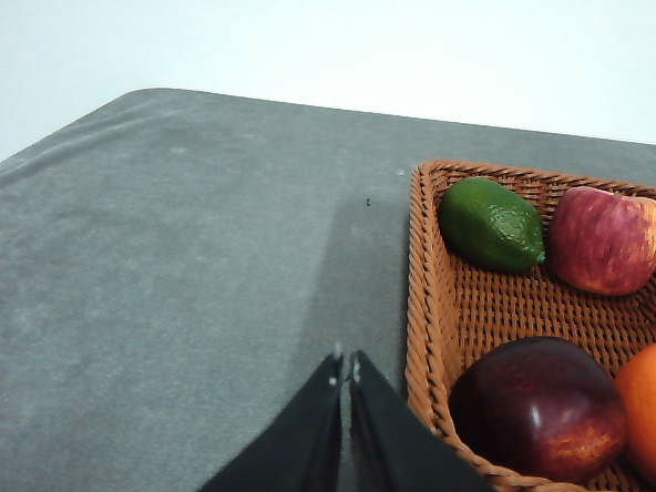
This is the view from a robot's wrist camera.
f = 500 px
For this image, determine the depth of the point at 74,338. Reply in plain English. It's 0.299 metres away.
For this image, determine the depth of the dark red plum at 539,407. Reply in plain English. It's 0.189 metres away.
For this image, determine the depth of the point at 349,114. Reply in plain English. It's 0.705 metres away.
For this image, determine the depth of the point at 462,207. Reply in plain English. It's 0.352 metres away.
For this image, determine the depth of the point at 26,266. Reply in plain English. It's 0.354 metres away.
For this image, determine the depth of the point at 12,431. Reply in plain English. It's 0.243 metres away.
I'm wondering how far the point at 462,207 is from the dark red plum at 539,407. Reply in plain English. It's about 0.186 metres.
I want to know how far the point at 18,335 is from the camera. Reply in plain English. Close to 0.298 metres.
